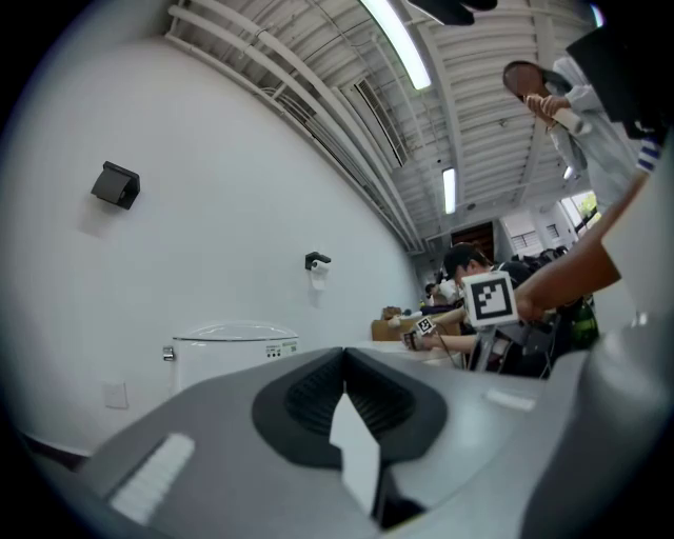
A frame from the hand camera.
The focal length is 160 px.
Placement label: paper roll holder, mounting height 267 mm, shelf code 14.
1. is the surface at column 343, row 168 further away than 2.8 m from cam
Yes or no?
No.
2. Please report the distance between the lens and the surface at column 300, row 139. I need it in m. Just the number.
1.40
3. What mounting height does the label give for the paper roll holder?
The label gives a mounting height of 267 mm.
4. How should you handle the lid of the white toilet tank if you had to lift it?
Grip it firmly on both sides and lift it slowly and level, since it may be heavy and could chip or crack if dropped.
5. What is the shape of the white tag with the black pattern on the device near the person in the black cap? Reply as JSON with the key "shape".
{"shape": "square"}
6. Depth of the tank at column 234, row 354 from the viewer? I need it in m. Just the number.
0.33
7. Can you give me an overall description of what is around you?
You are facing a plain white wall with a white toilet tank against it and two dark fixtures mounted above, one of them holding a roll of paper. To the right, people are busy with handheld devices that carry black-and-white square markers. Overhead is a white industrial-style ceiling with exposed pipes and long strip lights.
